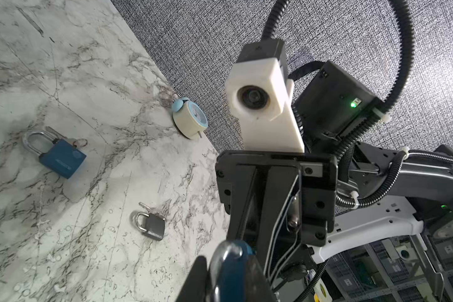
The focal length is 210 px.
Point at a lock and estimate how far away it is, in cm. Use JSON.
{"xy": [63, 159], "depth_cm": 24.9}
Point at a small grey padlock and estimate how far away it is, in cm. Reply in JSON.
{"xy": [153, 230], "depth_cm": 30.9}
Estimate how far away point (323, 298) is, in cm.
72.6
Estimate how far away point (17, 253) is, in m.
0.189
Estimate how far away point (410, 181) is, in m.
0.288
